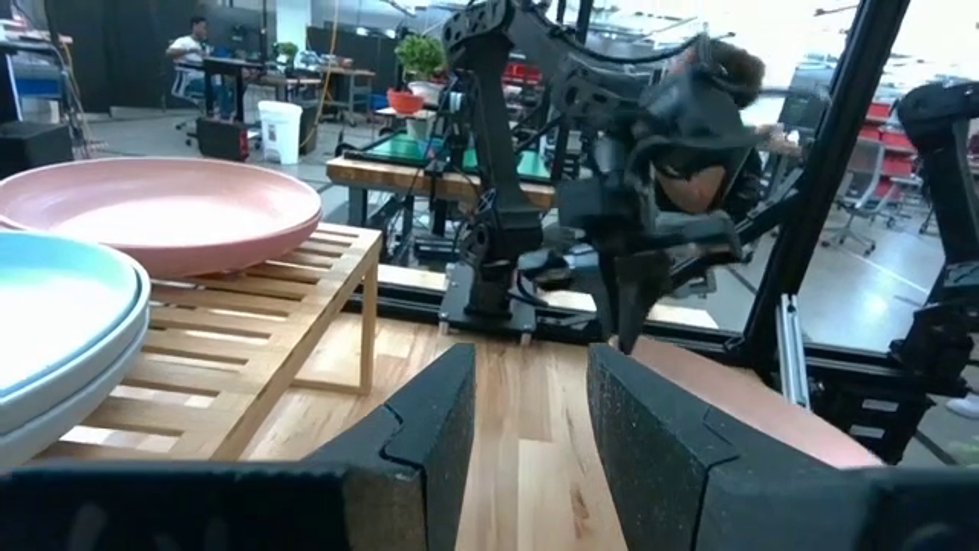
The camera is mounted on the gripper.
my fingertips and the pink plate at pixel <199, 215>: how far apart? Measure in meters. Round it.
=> About 0.35 m from the pink plate at pixel <199, 215>.
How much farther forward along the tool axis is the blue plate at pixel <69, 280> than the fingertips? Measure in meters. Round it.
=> About 0.12 m along the axis.
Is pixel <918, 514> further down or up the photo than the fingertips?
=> In the photo, pixel <918, 514> appears further down.
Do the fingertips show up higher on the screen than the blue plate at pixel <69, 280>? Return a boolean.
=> False.
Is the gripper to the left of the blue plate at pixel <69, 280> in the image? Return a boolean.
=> false
